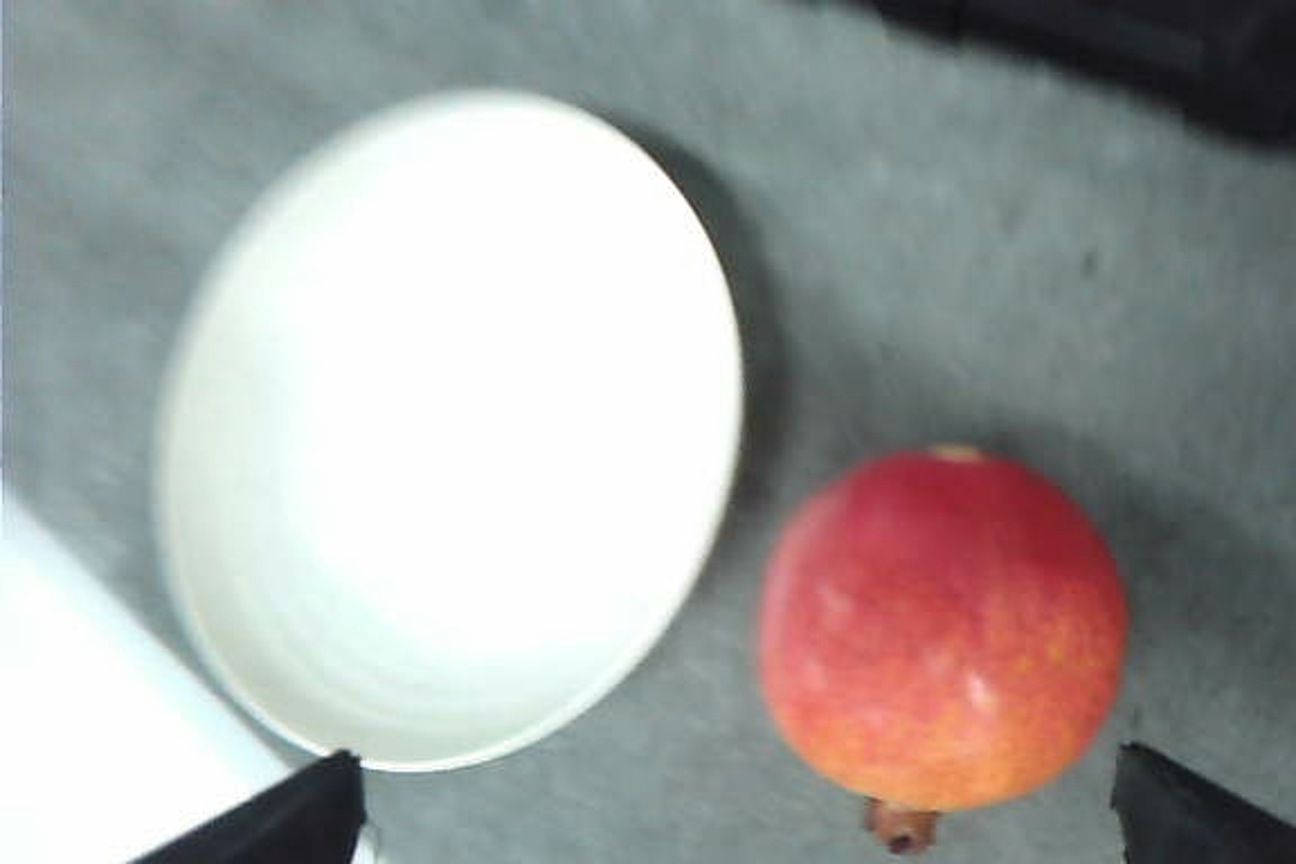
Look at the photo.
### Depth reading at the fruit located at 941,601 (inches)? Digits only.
7.8

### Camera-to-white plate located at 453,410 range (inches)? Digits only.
12.8

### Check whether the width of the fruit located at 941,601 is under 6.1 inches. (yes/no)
yes

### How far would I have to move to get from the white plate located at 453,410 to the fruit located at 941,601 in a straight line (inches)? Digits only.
7.5

